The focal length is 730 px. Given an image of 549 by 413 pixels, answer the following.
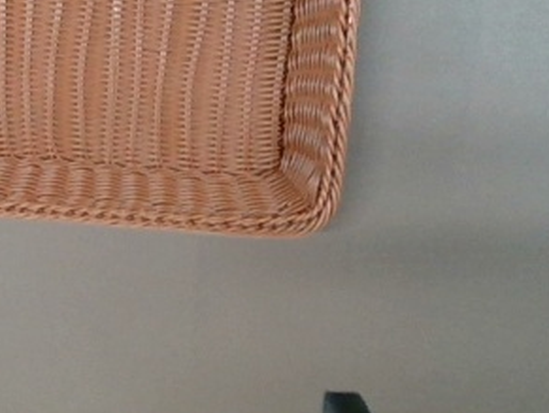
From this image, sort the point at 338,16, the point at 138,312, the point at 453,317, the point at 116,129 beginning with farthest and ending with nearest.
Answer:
the point at 453,317, the point at 138,312, the point at 116,129, the point at 338,16

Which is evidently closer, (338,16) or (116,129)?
(338,16)

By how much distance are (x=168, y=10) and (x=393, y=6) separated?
0.176 m

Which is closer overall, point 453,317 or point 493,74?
point 493,74

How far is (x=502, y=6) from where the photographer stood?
598 mm

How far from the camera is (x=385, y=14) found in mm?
586

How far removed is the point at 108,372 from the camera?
61.6 centimetres

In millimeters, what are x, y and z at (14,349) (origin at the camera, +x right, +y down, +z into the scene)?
(-219, 122, 600)

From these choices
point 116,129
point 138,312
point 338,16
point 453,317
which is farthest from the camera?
point 453,317

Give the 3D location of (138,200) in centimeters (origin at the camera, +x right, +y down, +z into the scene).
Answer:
(-10.4, -0.4, 55.0)

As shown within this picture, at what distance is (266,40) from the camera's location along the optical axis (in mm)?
571

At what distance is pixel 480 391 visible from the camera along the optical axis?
26.20 inches

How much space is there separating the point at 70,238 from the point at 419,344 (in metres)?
0.305

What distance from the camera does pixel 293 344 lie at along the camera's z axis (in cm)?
63.3

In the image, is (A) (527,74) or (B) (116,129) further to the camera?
(A) (527,74)

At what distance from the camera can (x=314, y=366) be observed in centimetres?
64.0

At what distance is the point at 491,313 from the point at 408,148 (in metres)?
0.159

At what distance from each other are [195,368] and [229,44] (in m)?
0.272

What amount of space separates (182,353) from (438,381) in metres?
0.219

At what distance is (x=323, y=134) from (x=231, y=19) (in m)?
0.116

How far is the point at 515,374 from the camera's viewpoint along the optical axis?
0.667 m

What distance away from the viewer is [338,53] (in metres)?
0.523

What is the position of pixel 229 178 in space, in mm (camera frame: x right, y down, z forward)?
(-37, -23, 587)
